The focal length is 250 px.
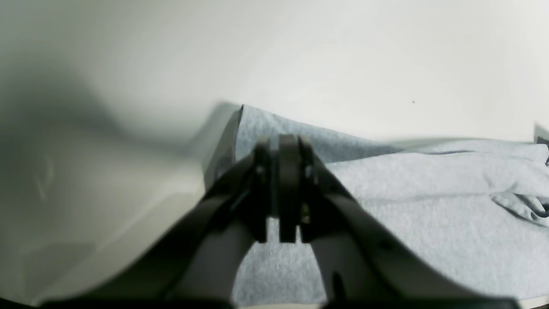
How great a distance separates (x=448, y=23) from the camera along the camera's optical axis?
300mm

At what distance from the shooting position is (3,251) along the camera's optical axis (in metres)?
0.22

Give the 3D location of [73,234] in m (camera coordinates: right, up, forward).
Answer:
(-0.178, -0.071, 0.224)

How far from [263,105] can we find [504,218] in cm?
30.9

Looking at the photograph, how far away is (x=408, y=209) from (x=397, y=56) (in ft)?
0.57

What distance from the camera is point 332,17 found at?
0.907 feet

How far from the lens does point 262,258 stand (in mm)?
239

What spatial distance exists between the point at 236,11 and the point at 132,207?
22.0 cm

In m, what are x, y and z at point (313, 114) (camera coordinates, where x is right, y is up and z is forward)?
(0.041, 0.042, 0.263)

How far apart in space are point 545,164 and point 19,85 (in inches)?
23.26

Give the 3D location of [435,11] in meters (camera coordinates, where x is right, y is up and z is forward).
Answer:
(0.197, 0.175, 0.298)

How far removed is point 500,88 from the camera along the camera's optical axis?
0.31 metres

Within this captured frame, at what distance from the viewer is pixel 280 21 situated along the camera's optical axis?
267 mm

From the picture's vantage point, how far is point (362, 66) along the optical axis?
277 millimetres

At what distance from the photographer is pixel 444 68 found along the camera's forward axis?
295 mm

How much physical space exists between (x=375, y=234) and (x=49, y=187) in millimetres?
279

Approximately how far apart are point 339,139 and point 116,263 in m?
0.24

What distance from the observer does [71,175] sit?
0.748 feet
